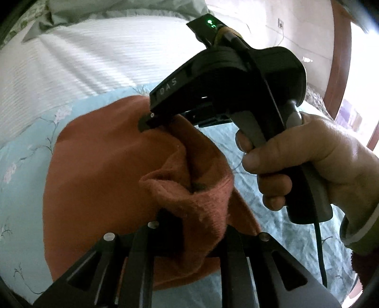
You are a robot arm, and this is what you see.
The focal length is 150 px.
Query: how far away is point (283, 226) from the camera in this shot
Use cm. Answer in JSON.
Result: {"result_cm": 17.5}
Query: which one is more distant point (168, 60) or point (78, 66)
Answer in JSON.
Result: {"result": "point (168, 60)"}
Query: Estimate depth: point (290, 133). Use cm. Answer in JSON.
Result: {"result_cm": 7.2}
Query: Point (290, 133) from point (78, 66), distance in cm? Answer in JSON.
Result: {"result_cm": 46.0}
